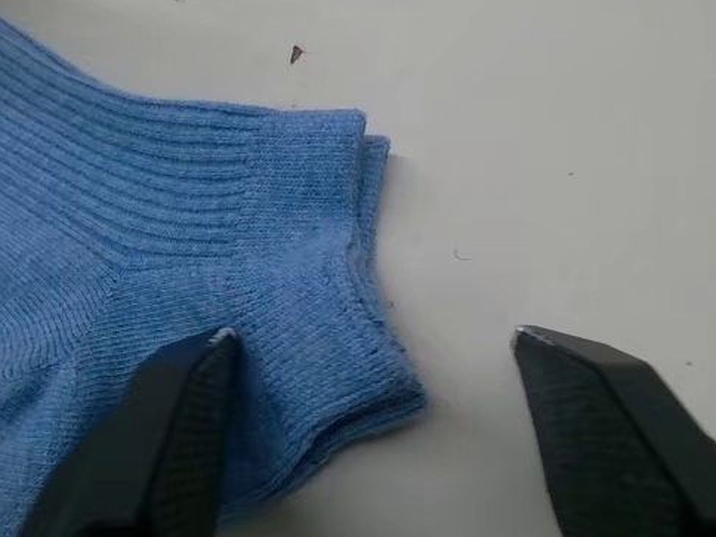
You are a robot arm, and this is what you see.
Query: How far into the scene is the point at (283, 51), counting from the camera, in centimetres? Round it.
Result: 13
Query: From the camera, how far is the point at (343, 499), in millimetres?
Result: 94
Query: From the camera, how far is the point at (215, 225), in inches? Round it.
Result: 4
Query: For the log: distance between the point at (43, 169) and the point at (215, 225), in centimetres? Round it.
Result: 4
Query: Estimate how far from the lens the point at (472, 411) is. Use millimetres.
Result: 98
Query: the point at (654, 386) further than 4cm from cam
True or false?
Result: true
